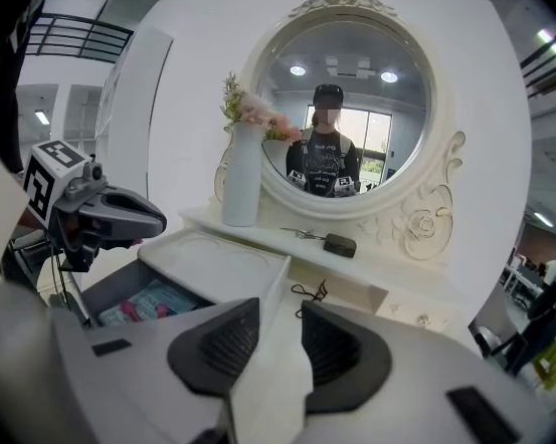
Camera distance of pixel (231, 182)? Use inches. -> 13.3 in
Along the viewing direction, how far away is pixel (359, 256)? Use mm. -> 286 mm
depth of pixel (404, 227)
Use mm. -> 272 mm
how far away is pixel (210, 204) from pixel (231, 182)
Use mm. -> 206 mm
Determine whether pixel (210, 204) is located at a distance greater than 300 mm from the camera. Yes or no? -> Yes
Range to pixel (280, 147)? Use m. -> 0.437 m
